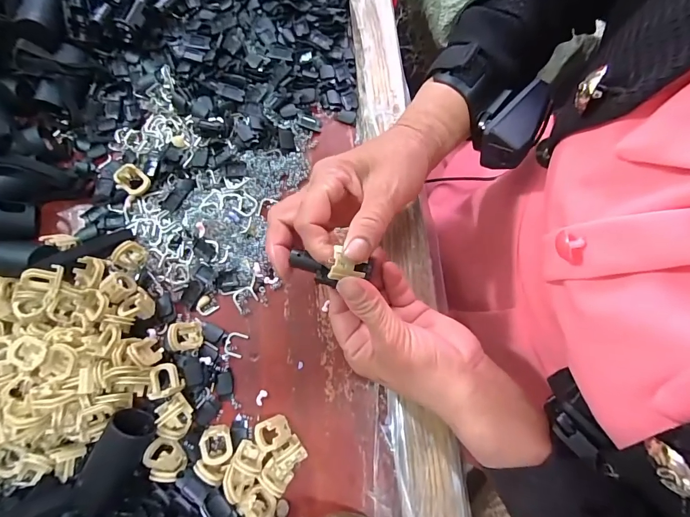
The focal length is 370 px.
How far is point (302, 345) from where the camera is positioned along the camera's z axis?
11.82 inches

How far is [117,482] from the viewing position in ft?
0.828

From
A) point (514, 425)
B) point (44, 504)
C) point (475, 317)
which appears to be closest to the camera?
point (514, 425)

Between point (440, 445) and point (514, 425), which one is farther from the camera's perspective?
point (440, 445)

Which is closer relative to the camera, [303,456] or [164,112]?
[303,456]

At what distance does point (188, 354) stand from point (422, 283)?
194 mm

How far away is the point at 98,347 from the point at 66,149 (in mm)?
200

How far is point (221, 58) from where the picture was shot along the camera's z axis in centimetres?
34.5

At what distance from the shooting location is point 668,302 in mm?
135

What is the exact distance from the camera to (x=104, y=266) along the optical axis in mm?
305

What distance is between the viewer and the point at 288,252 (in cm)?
24.6

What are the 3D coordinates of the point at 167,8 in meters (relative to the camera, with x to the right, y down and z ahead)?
(-0.174, -0.245, 0.360)

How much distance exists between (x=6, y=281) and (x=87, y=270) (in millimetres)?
65

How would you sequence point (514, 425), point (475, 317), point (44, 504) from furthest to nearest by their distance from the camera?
1. point (475, 317)
2. point (44, 504)
3. point (514, 425)

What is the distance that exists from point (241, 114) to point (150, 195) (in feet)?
0.365

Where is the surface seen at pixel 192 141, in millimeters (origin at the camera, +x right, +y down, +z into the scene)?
(-141, -108, 339)

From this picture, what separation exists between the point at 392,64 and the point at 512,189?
0.163m

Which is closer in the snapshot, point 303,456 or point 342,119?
point 303,456

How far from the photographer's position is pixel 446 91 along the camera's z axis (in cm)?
25.2

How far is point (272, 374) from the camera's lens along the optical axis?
0.295 meters

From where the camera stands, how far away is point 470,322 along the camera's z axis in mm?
342

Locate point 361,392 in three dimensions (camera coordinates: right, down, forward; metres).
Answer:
(0.013, 0.105, 0.289)

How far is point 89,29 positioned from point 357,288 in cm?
35.9
